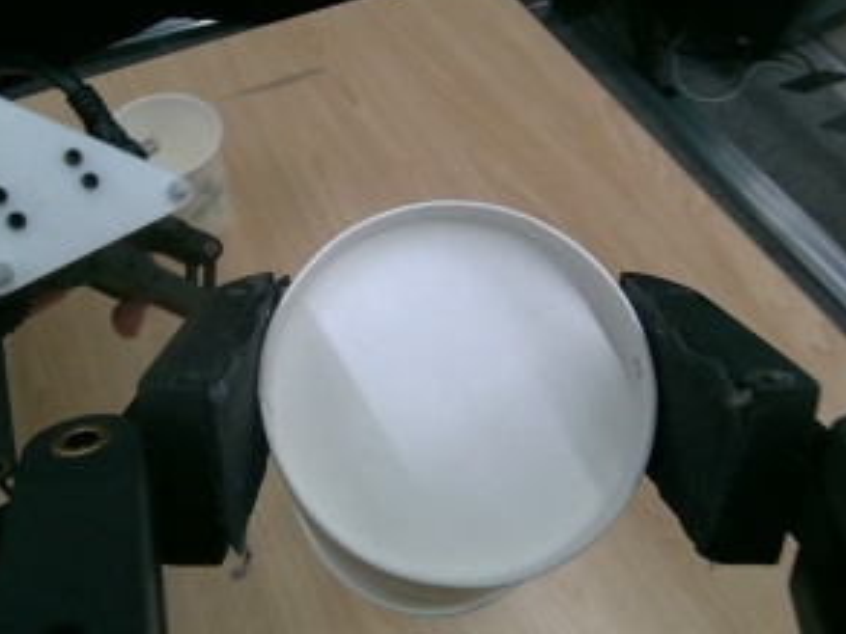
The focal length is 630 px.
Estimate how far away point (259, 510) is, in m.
0.345
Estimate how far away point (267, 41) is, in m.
0.546
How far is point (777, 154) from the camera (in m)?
1.365
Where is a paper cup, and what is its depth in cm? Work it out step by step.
Location: (169, 120)
Opposite edges: (154, 96), (228, 211)
Span in the image = √((228 − 154)² + (211 − 96)²) = 137 px
Real span ≈ 8.5 cm
Depth = focal length × real span ÷ span in the image = 630 × 8.5 ÷ 137 = 39.1 cm
